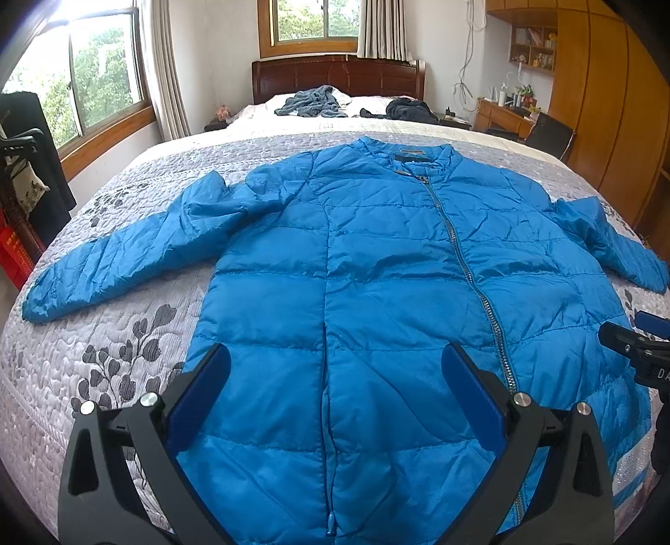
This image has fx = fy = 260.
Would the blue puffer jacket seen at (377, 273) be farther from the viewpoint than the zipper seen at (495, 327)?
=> yes
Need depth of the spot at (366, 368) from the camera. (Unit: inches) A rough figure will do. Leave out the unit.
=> 6
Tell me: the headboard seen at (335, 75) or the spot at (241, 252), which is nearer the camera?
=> spot at (241, 252)
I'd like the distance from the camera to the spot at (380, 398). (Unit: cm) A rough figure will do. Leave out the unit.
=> 14
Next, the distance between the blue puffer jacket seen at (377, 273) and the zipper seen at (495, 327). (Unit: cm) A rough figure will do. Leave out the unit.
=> 10
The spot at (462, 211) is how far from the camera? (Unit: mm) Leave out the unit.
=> 274
